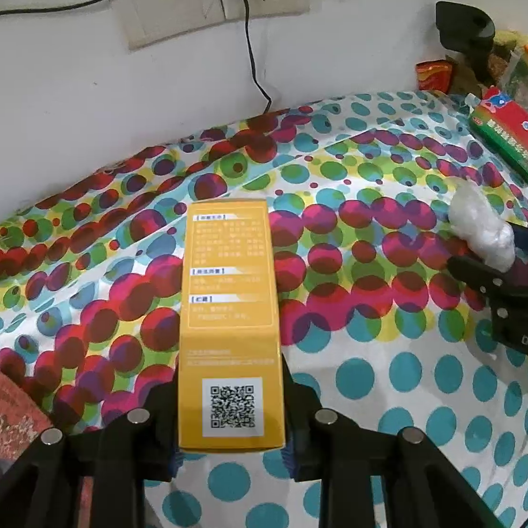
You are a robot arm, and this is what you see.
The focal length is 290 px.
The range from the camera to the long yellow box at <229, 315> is 8.5 cm.
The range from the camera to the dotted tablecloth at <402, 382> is 14.6 cm.
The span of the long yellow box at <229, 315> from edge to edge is 2.9 cm.
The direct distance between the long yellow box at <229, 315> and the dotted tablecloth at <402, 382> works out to 13.0 cm.
